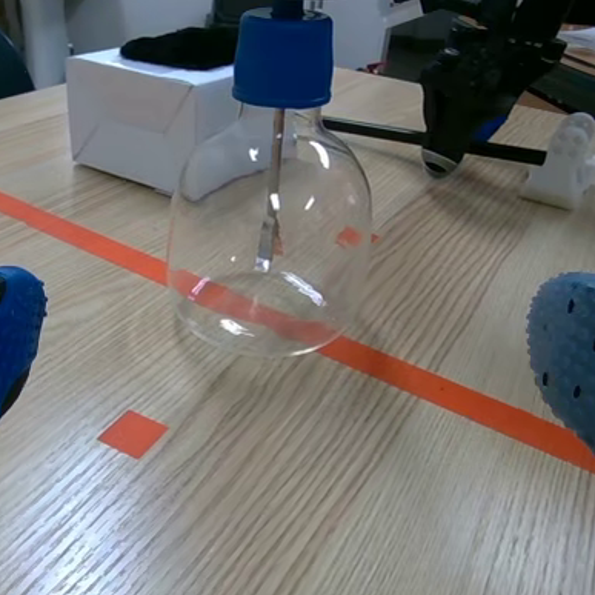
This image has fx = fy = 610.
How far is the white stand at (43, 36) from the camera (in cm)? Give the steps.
Physical size: about 15.6 cm
Opposite edges: (24, 38), (67, 35)
Size in pixels = sqrt((67 - 24)^2 + (38 - 35)^2) = 43 px
Distance from the camera = focal length * physical size / size in pixels = 610 * 15.6 / 43 = 221.3 cm
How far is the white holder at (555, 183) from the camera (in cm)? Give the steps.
Physical size: about 6.7 cm
Opposite edges: (544, 203), (593, 120)
Size in pixels = sqrt((593 - 544)^2 + (203 - 120)^2) = 96 px
Distance from the camera = focal length * physical size / size in pixels = 610 * 6.7 / 96 = 42.6 cm
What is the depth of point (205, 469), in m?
0.224
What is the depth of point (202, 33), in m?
0.451
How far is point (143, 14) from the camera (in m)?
2.381
